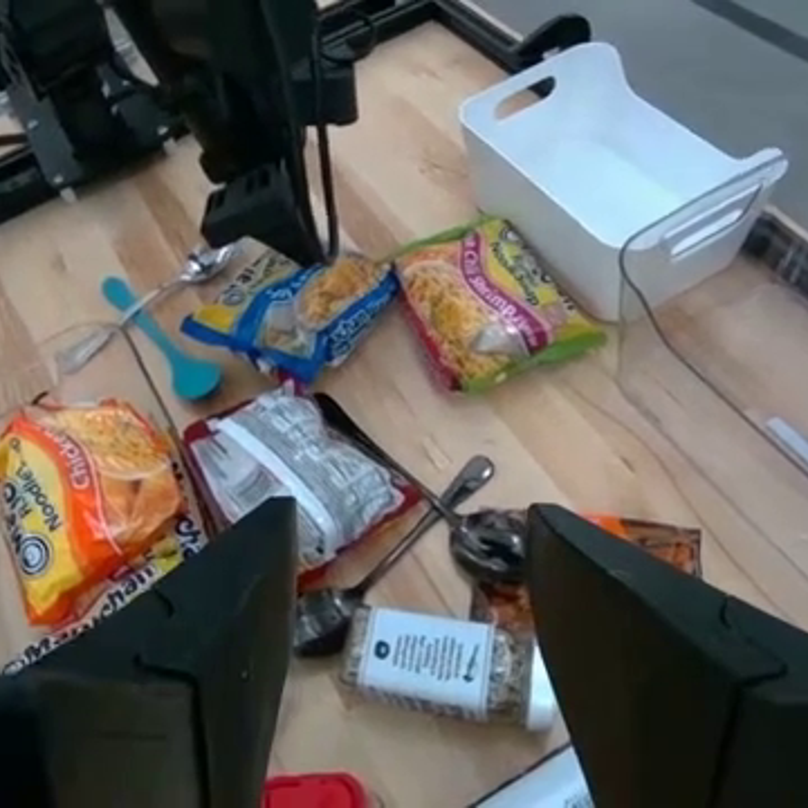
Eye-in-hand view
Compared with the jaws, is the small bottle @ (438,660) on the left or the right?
Right
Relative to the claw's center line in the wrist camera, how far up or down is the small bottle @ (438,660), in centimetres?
Down 19.1 centimeters
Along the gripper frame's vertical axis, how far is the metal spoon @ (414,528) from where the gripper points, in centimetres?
Down 17.2 centimeters
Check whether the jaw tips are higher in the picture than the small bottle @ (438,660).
Yes
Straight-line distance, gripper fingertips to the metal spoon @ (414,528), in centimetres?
Approx. 34.7 centimeters
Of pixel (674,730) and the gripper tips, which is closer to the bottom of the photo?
Pixel (674,730)
